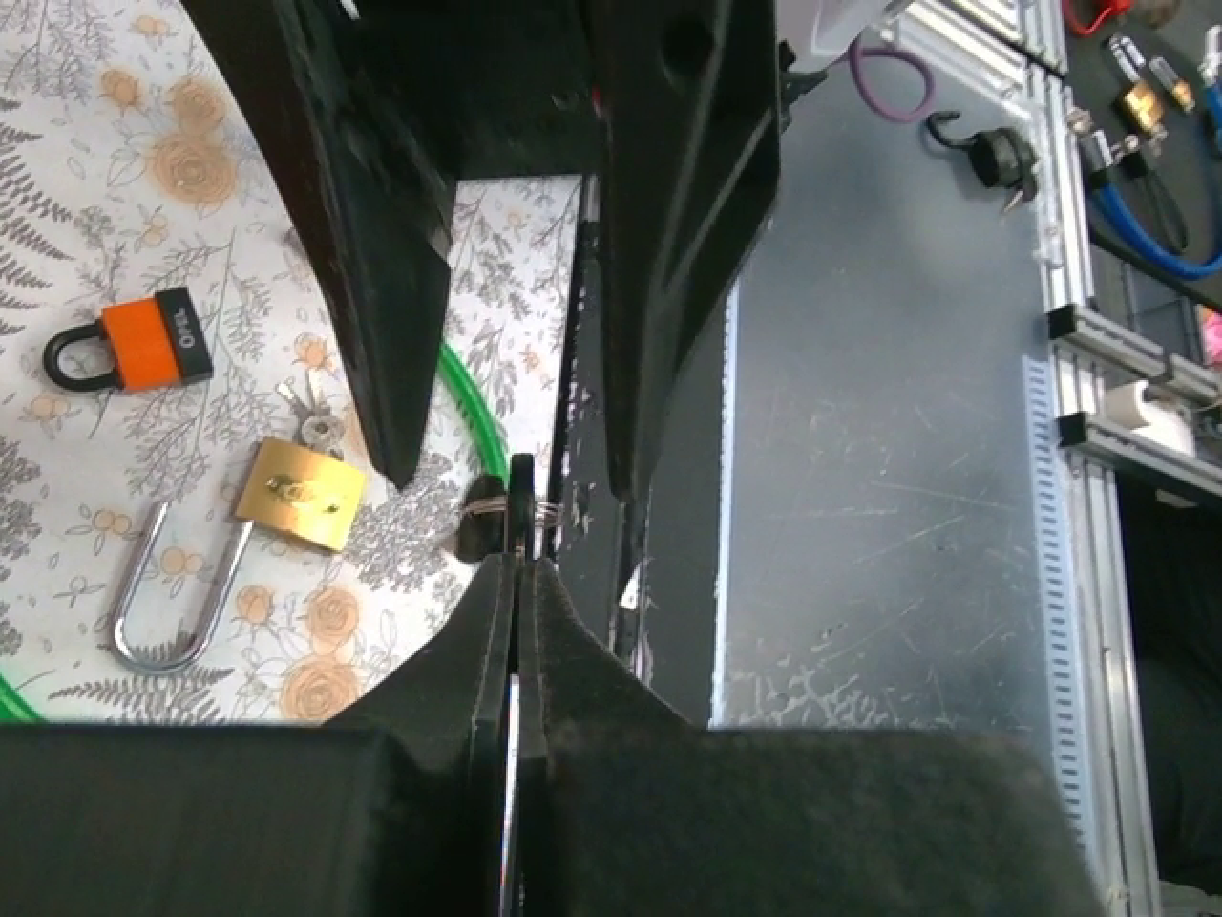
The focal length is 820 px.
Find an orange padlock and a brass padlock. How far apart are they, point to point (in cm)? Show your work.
Orange padlock: at (153, 335), depth ≈ 39.5 cm
Brass padlock: at (304, 486), depth ≈ 41.7 cm
Gap across the image ≈ 10.0 cm
Depth gap = 41.7 - 39.5 = 2.2 cm
Total distance = sqrt(gap across the image^2 + depth gap^2) = sqrt(10.0^2 + 2.2^2) = 10.2 cm
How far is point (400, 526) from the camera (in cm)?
45.2
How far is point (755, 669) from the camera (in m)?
0.534
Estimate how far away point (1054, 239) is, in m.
0.827
